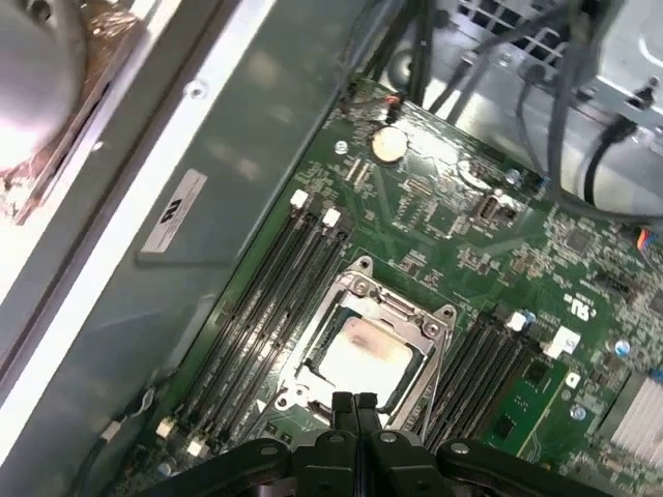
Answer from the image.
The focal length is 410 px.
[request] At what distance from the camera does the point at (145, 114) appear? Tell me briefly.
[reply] The scene depth at the point at (145, 114) is 93 mm.
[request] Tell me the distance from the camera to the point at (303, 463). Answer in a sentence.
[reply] In camera coordinates, the point at (303, 463) has a depth of 102 mm.
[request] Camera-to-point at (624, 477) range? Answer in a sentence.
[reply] The photo places the point at (624, 477) at a depth of 232 mm.
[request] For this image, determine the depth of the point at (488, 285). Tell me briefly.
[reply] The depth of the point at (488, 285) is 237 mm.
